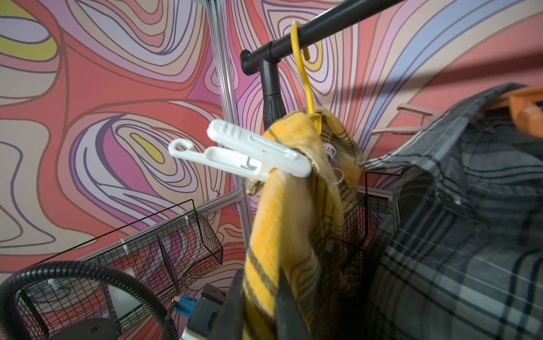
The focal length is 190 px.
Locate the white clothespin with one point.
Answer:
[252, 153]

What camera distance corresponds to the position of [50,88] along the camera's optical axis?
1.251 ft

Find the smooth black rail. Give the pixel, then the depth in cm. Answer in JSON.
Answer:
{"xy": [338, 25], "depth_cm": 16.6}

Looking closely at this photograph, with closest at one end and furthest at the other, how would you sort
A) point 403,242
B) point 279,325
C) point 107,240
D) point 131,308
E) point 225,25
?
point 279,325 < point 403,242 < point 131,308 < point 107,240 < point 225,25

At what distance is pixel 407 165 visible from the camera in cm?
12.4

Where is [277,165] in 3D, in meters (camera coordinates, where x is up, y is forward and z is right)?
(0.002, 0.101, 0.008)

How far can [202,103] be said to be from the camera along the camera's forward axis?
59.1 cm

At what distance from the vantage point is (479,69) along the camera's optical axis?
0.260 metres

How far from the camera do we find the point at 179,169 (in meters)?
0.565

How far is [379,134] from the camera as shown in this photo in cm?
36.6

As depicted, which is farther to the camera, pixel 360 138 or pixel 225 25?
pixel 225 25

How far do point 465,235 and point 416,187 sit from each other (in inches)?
2.23

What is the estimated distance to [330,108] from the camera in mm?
428

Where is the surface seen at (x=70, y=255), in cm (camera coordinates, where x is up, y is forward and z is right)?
(-17.8, 42.4, -43.0)

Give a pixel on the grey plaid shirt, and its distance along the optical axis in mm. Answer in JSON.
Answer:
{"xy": [455, 235], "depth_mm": 124}

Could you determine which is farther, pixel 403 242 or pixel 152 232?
pixel 152 232

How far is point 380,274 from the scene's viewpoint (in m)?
0.163

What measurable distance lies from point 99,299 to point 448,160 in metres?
0.682

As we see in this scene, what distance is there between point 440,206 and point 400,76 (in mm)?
272

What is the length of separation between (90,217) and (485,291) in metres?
0.624
